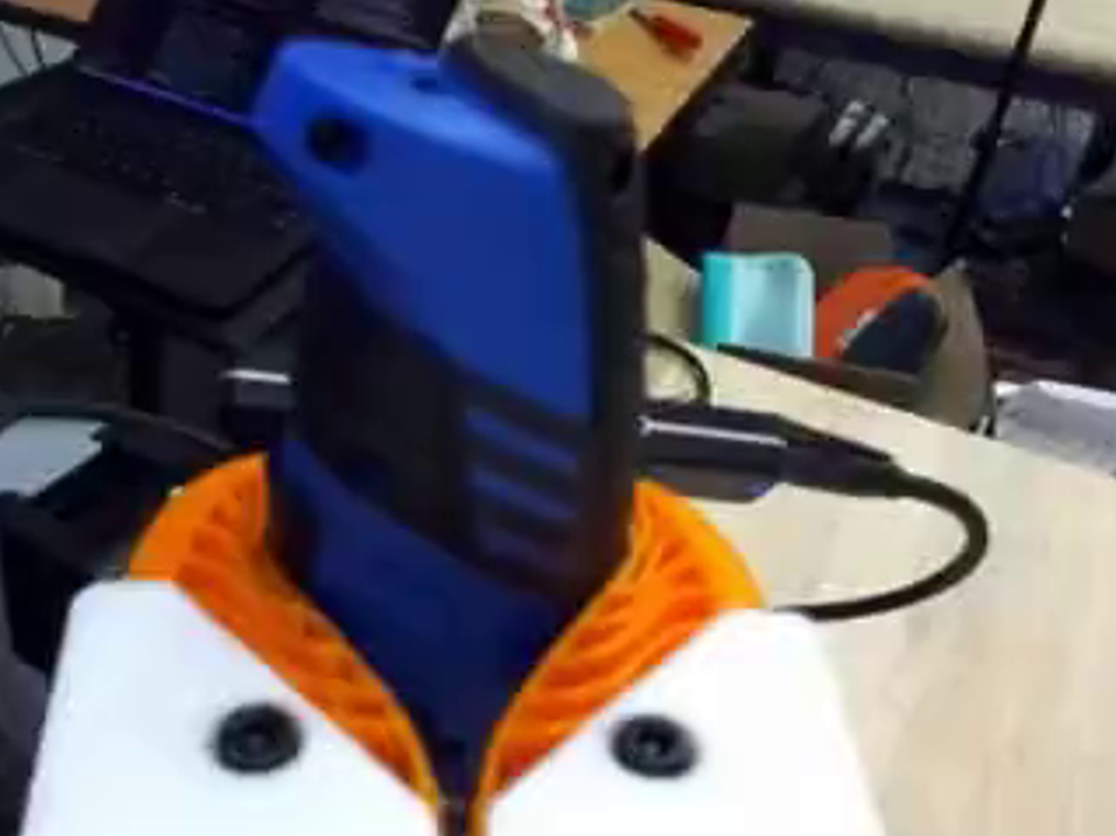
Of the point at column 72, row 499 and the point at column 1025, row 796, the point at column 72, row 499 is higher.
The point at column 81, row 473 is 216 mm above the work surface.
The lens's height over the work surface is 462 mm.
